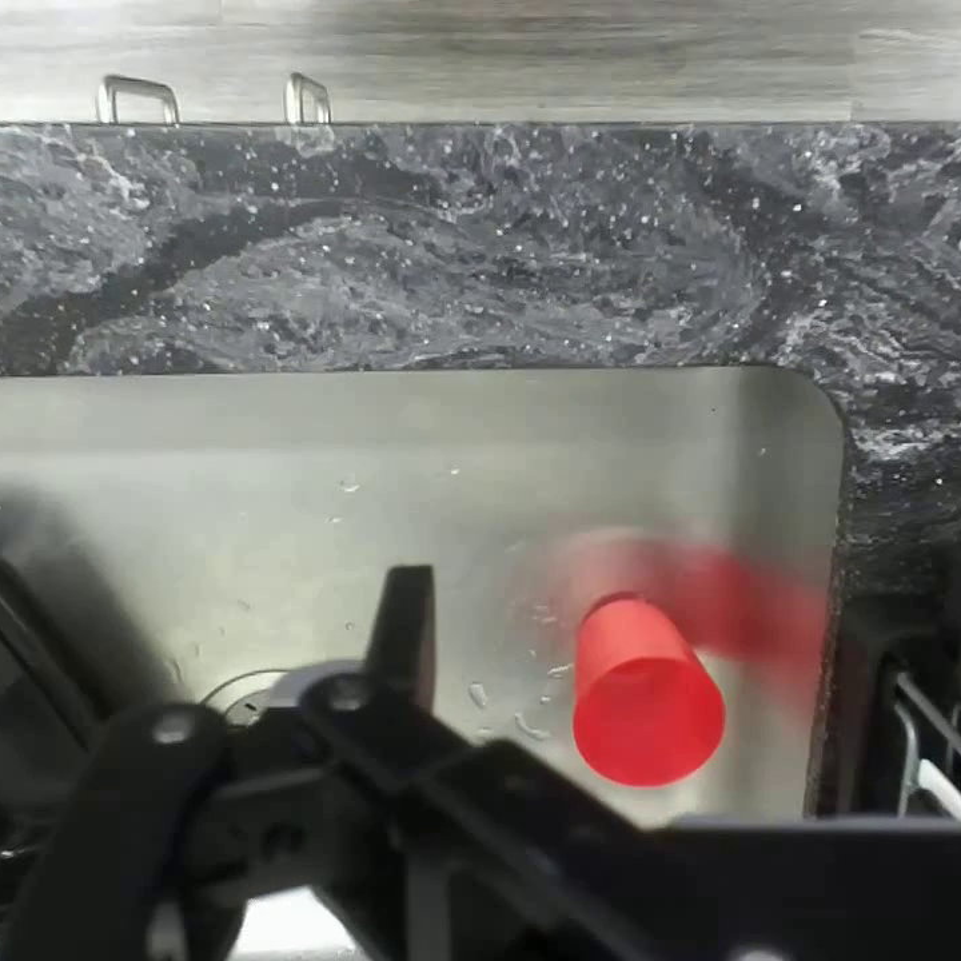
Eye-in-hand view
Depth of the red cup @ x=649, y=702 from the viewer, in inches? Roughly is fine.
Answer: 19 in.
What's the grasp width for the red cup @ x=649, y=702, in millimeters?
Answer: 72 mm.
